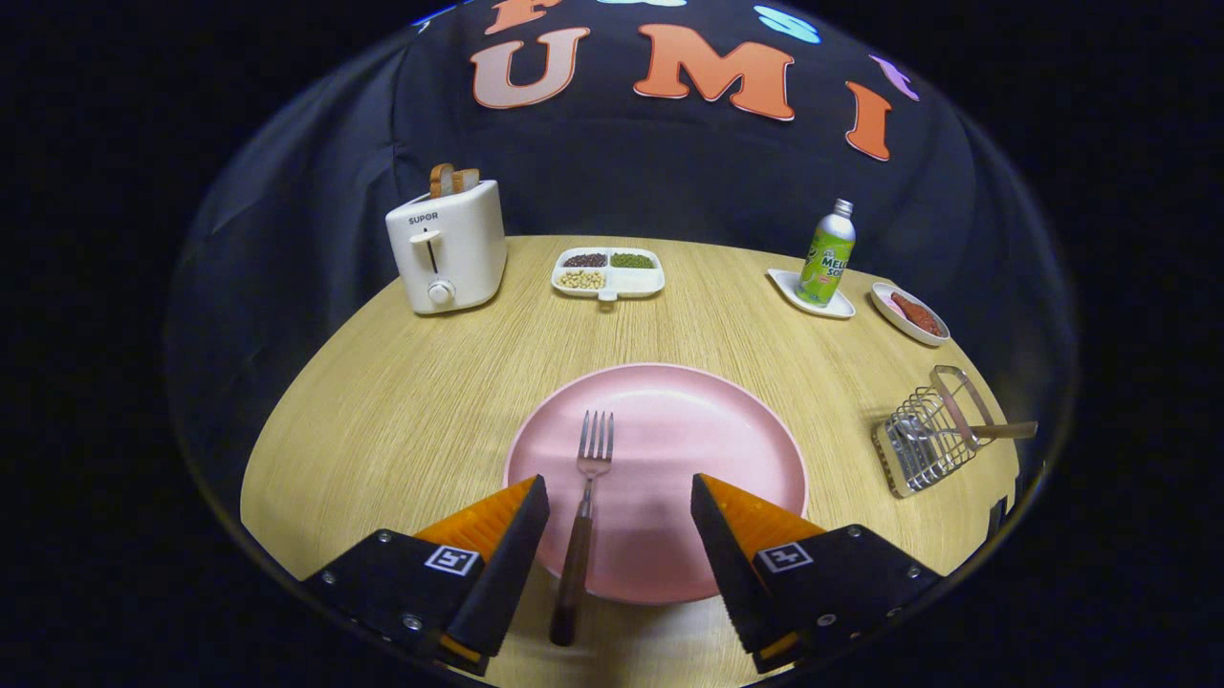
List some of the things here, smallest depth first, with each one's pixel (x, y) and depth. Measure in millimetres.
1. fork with wooden handle: [594, 458], 205 mm
2. pink plate: [672, 423], 236 mm
3. bread slice: [441, 175], 295 mm
4. white toaster: [449, 251], 297 mm
5. bread slice: [465, 180], 299 mm
6. green bottle: [834, 239], 326 mm
7. white divided tray: [628, 283], 402 mm
8. white oval plate: [840, 307], 411 mm

